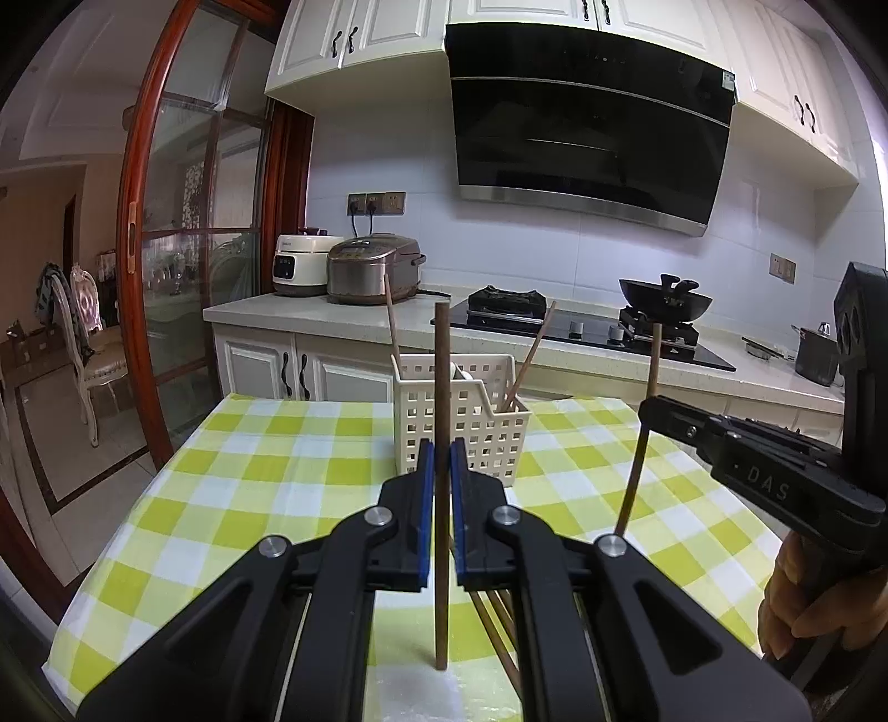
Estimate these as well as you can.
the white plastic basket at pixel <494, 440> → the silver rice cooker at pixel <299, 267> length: 98.2 cm
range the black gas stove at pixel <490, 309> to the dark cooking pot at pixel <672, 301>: 49.7 cm
